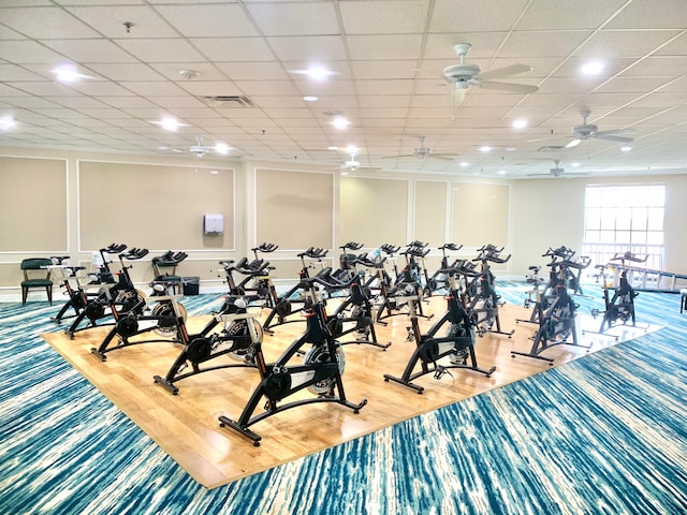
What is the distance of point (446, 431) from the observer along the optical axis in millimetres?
3217

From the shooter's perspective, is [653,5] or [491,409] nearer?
[653,5]

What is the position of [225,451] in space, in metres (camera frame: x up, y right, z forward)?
(-1.30, -0.79, 2.89)

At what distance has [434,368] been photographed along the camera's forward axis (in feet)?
13.9

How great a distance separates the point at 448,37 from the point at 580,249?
11.2 meters

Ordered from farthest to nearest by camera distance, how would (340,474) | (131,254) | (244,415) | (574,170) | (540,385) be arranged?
1. (574,170)
2. (131,254)
3. (540,385)
4. (244,415)
5. (340,474)

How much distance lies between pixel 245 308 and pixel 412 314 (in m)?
1.57

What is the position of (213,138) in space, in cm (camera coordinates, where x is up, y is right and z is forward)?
(210, -231, 761)

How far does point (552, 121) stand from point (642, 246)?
26.4 ft

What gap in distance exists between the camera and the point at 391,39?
3.41 m

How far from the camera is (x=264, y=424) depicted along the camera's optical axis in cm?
328

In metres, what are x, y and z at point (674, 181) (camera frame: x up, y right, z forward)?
(1.99, 8.71, 11.33)

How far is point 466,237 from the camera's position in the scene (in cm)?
1302

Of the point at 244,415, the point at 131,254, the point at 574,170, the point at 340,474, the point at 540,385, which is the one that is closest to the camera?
the point at 340,474

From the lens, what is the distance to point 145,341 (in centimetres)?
523

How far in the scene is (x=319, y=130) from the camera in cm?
680

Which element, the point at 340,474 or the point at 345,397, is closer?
the point at 340,474

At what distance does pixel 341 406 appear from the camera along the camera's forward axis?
3.63 meters

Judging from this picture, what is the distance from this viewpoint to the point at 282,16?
306 centimetres

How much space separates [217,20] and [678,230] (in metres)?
12.7

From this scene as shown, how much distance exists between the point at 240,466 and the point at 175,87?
3.95 metres

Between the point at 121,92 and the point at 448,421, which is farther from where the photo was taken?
the point at 121,92

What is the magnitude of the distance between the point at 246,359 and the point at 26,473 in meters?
2.12
